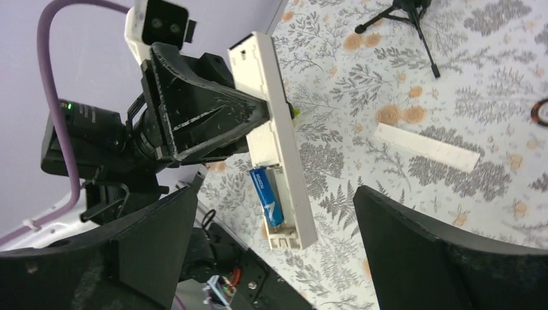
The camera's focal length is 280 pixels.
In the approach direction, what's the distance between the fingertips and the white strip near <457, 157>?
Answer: 16.5 cm from the fingertips.
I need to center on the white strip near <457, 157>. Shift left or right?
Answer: Looks like right.
